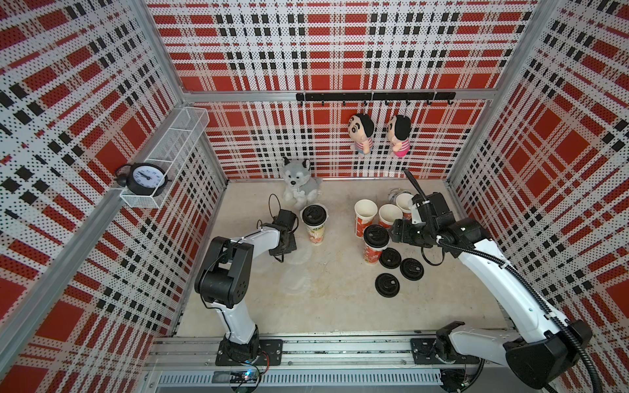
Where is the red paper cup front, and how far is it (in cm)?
(371, 254), 86.8 cm
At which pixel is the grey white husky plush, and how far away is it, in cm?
(301, 187), 104.4 cm
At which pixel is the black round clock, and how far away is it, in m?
(144, 179), 0.653 m
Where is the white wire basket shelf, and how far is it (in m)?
(151, 184), 0.654 m
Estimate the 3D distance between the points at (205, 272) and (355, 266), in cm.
58.5
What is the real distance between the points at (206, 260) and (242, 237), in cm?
8.7
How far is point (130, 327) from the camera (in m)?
0.679
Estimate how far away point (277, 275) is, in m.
0.907
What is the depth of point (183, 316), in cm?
82.6
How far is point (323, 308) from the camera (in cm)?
83.9
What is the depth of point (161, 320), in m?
0.804
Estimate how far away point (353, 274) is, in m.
0.915
